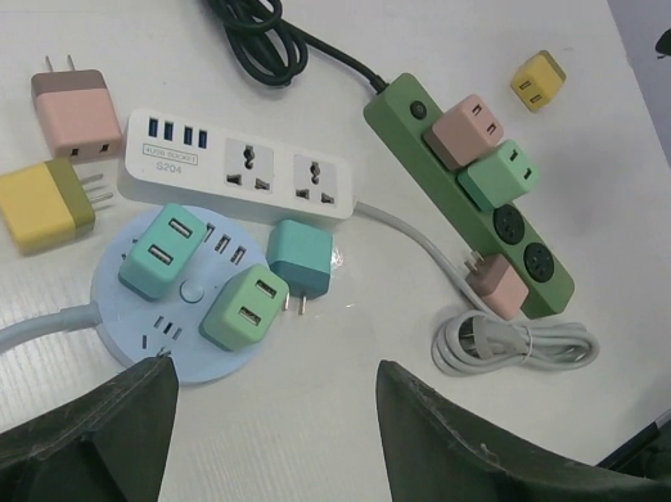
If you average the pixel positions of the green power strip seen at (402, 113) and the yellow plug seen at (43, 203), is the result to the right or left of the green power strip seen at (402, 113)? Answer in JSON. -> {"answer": "left"}
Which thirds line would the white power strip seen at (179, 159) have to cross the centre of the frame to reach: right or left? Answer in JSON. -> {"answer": "right"}
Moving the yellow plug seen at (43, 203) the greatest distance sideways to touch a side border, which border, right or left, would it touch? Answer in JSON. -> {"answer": "right"}
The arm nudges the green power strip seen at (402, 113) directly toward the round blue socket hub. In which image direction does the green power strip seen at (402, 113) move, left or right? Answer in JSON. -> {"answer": "left"}
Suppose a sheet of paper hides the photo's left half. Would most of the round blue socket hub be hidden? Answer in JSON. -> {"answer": "yes"}
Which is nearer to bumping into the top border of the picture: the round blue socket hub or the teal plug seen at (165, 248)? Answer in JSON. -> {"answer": "the teal plug"}
